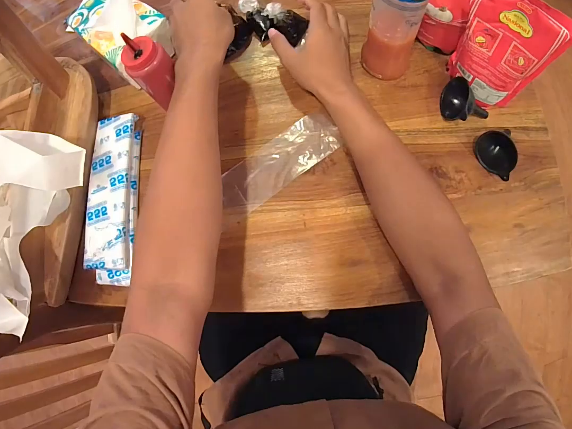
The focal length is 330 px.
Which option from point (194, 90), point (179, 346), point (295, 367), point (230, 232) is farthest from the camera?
point (295, 367)

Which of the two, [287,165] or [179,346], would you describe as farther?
[287,165]

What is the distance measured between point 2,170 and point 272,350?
1.554ft

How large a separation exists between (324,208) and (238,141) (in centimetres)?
14.1

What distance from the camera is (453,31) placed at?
1.126 feet

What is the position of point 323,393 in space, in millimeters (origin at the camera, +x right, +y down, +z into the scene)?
(63, 280, 456)

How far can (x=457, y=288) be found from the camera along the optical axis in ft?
0.902

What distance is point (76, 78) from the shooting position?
396 mm

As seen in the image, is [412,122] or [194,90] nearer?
[194,90]

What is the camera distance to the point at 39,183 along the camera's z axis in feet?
0.932

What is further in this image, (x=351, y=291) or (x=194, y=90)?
(x=351, y=291)

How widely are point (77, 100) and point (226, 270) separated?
0.331m

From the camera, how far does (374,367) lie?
1.584 feet

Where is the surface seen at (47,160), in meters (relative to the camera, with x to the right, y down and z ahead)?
(-0.257, -0.055, 0.282)

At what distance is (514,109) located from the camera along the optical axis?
1.241 ft

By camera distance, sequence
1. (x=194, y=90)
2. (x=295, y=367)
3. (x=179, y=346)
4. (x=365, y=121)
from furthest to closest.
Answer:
(x=295, y=367), (x=365, y=121), (x=194, y=90), (x=179, y=346)

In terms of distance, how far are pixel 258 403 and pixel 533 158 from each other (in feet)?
1.790

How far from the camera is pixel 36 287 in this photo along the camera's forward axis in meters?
0.337

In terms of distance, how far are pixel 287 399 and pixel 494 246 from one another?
14.44 inches

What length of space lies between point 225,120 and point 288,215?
0.151 meters

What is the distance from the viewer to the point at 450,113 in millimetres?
381

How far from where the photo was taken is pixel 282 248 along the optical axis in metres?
0.385

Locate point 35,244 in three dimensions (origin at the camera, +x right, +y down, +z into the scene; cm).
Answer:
(-33.0, 4.5, 33.9)
